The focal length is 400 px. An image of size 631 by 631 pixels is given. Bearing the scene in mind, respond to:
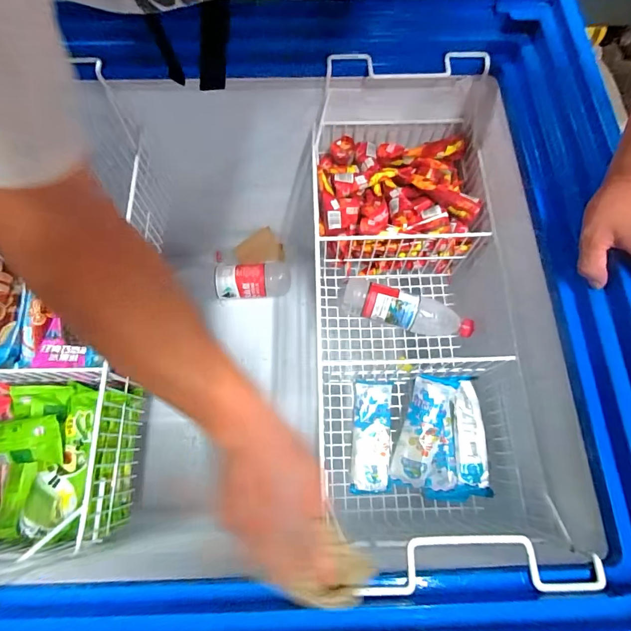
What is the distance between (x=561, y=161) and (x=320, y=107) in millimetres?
364

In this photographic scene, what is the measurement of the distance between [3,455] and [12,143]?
0.468m

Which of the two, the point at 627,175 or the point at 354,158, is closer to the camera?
the point at 627,175

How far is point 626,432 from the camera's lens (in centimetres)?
39.7

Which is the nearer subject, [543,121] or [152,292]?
[152,292]

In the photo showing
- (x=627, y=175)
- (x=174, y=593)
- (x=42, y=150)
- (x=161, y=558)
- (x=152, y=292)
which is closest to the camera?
(x=42, y=150)

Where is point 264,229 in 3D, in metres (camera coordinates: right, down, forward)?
(-0.129, -0.217, 1.004)

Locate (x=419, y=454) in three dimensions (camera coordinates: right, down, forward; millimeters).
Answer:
(162, 218, 620)

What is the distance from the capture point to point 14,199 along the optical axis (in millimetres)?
251

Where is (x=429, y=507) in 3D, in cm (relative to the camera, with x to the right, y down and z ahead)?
(18.0, 30.2, 62.5)

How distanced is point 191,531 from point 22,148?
2.776ft

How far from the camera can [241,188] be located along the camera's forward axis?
0.845m

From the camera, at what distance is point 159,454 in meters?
0.896

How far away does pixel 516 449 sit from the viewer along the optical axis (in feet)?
1.828

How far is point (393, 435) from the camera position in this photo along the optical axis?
2.162ft

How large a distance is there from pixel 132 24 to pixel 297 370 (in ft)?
2.416

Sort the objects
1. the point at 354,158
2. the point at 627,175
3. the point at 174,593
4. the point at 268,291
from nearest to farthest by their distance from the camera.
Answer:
the point at 627,175
the point at 174,593
the point at 354,158
the point at 268,291

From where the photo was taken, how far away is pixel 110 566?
0.755 m

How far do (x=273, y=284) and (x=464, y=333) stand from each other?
49.8cm

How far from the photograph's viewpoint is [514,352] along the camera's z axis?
0.553 metres

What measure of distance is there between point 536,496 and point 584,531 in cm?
7.5

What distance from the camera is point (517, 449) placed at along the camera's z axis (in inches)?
21.75

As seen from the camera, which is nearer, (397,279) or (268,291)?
(397,279)
